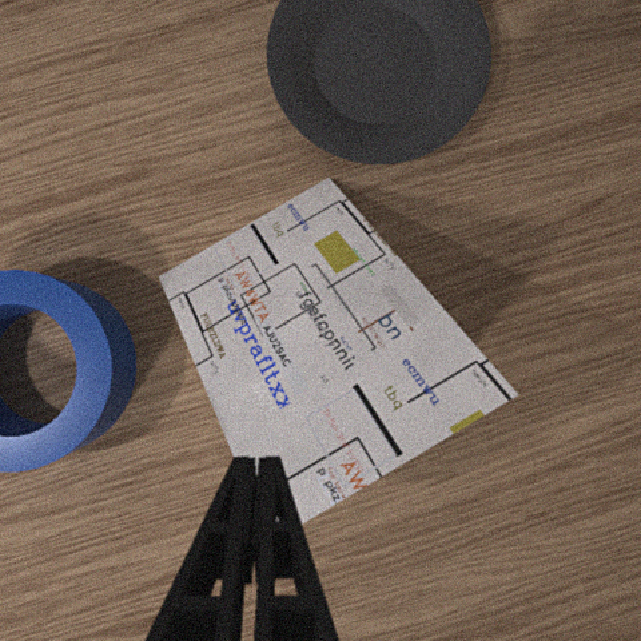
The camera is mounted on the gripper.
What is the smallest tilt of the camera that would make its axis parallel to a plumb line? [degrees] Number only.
4
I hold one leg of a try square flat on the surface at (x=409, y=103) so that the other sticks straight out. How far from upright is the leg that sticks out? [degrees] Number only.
1
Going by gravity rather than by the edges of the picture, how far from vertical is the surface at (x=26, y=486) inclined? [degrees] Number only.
90
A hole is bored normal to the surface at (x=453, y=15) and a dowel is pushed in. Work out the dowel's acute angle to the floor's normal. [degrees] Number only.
22
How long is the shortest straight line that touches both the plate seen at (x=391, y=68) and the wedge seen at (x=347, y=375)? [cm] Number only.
1.8
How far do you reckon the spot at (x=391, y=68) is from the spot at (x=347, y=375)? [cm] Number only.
21.7
